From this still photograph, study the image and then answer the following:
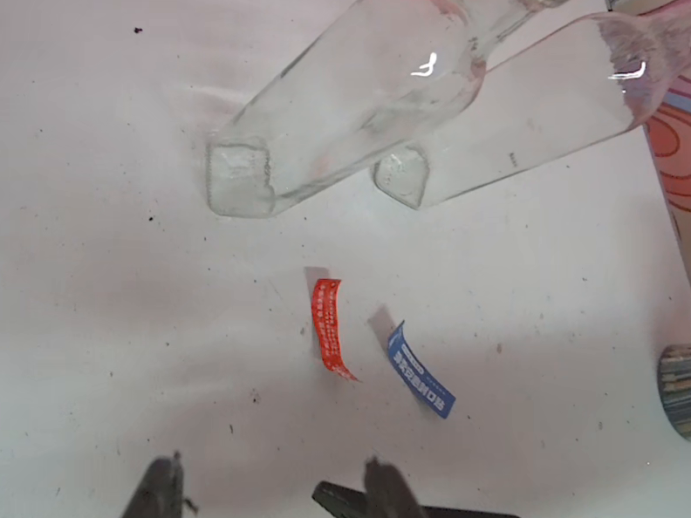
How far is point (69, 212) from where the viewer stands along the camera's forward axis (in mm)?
330

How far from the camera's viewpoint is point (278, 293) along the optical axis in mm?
404

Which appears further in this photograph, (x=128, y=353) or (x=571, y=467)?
(x=571, y=467)

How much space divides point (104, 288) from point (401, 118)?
0.649 feet

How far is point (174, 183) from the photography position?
37.3cm

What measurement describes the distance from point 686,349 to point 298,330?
421mm

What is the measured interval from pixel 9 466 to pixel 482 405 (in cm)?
33.8

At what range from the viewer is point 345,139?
0.29 metres

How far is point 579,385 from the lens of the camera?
0.57 meters

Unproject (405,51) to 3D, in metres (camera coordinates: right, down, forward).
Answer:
(0.023, -0.079, 0.234)

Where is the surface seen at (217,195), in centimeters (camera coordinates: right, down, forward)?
(-8.8, -4.1, 38.8)

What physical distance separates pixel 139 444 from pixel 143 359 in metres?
0.04

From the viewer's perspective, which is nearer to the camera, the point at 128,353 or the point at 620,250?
the point at 128,353

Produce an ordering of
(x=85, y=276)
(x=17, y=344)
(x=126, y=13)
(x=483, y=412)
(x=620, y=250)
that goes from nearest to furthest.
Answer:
1. (x=17, y=344)
2. (x=85, y=276)
3. (x=126, y=13)
4. (x=483, y=412)
5. (x=620, y=250)

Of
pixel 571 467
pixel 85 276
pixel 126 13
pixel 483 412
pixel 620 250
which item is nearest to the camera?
pixel 85 276

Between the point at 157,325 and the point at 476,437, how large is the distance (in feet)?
0.86

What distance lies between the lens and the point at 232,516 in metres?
0.36

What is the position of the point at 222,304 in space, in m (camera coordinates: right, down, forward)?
(-0.082, 0.026, 0.379)

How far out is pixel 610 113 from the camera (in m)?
0.34

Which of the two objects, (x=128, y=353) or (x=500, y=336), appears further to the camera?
(x=500, y=336)

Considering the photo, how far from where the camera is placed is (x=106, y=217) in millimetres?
342

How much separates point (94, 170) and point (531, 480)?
396 mm

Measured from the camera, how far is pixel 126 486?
0.33m
